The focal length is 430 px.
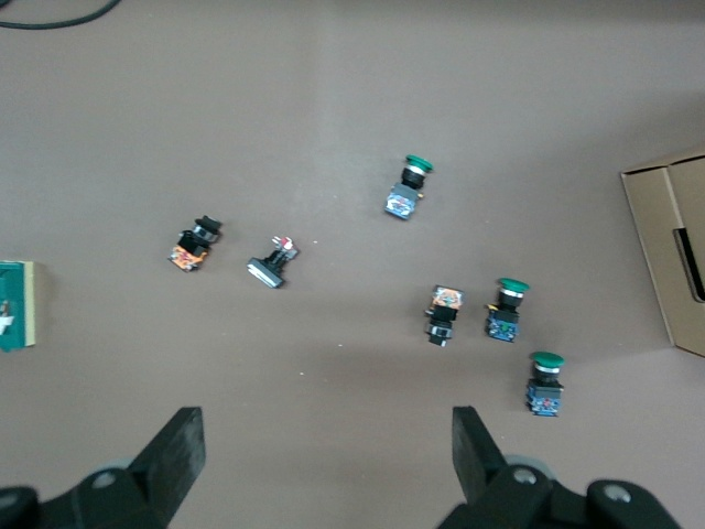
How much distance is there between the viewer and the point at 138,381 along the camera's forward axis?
609mm

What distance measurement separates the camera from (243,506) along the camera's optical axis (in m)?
0.615

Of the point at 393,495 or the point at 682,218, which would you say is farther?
the point at 393,495

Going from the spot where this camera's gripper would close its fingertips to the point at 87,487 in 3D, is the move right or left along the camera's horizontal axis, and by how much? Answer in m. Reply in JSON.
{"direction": "left", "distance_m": 0.053}

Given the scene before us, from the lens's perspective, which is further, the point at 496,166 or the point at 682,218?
the point at 496,166

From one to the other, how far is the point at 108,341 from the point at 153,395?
101mm

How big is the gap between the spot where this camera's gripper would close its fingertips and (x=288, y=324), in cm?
43.6

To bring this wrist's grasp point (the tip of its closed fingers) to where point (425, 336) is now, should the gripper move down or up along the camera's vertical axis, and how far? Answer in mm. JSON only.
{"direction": "down", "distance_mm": 36}

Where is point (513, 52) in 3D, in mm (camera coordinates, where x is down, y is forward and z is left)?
(-278, 550, -206)

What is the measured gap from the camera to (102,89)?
58.1cm

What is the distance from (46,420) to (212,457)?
252 mm

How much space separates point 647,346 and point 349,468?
440 millimetres

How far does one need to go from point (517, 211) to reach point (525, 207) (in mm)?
12

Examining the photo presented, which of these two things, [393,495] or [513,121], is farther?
[393,495]

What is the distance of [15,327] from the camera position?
0.582 metres

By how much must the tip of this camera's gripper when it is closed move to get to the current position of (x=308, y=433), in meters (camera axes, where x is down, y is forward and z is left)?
(0.177, 0.438, 0.055)

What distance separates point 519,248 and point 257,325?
0.372m

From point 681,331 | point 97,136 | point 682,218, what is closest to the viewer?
point 682,218

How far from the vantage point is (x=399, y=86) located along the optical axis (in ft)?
1.839

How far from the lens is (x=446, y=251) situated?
57.2 centimetres

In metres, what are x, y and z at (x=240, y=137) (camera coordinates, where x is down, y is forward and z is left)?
(-0.175, 0.576, 0.155)

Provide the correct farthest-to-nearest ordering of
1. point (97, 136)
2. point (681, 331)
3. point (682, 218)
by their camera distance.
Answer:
point (97, 136)
point (681, 331)
point (682, 218)

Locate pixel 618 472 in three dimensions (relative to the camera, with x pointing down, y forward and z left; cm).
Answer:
(28.4, 58.2, -36.3)

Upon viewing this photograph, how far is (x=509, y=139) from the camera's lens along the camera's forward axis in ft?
1.830

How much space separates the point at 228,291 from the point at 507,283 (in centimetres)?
37.5

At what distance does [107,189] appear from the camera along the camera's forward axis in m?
0.591

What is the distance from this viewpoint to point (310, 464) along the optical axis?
23.81 inches
